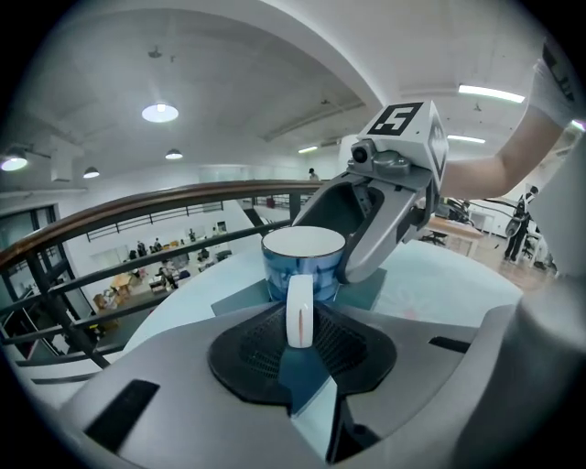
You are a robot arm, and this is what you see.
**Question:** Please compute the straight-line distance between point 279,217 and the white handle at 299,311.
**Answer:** roughly 523.7 centimeters

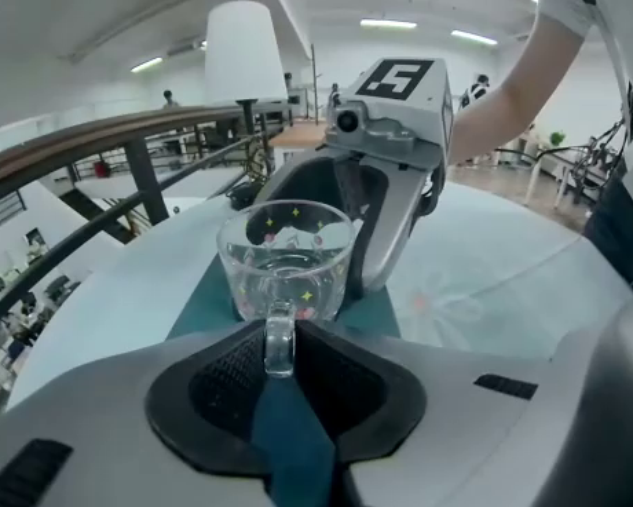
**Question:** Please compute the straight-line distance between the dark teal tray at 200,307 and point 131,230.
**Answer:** roughly 506.8 centimeters

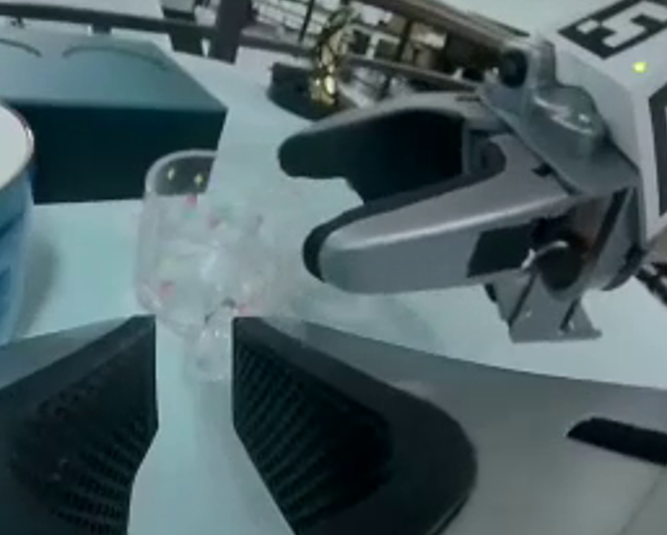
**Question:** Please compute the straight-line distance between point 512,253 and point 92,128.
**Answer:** roughly 19.9 centimeters

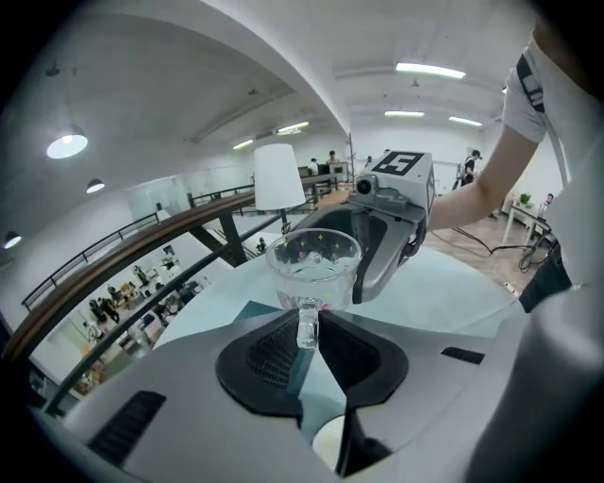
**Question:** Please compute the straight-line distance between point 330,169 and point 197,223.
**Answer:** roughly 310.8 centimeters

